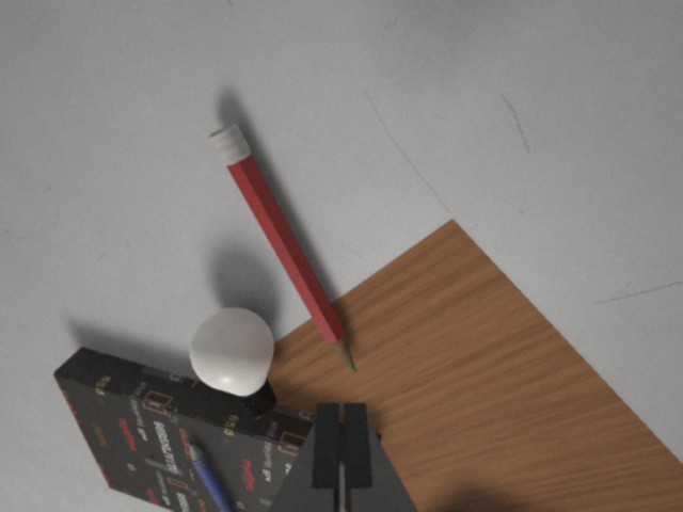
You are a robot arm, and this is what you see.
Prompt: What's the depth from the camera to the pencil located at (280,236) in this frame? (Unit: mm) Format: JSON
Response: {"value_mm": 156}

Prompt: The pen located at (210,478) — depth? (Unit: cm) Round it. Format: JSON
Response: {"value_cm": 24}

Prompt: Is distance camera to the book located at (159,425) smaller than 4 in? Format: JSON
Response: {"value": false}

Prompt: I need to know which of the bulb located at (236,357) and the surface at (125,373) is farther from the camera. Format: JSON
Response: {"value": "surface at (125,373)"}

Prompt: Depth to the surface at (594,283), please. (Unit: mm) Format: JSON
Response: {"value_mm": 142}

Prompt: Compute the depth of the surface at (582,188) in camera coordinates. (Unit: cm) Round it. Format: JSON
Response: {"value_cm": 13}

